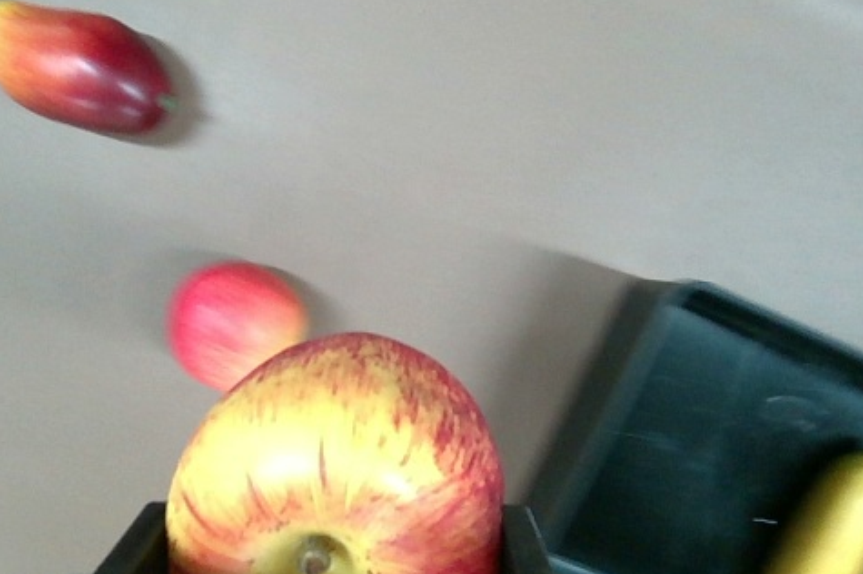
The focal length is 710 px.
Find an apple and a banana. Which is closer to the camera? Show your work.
Apple: pixel (335, 494), depth: about 12.7 cm
Banana: pixel (833, 544), depth: about 41.0 cm
Depths: 12.7 < 41.0
Closer: apple
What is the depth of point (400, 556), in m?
0.129
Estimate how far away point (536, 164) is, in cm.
43.3
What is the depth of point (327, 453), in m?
0.128
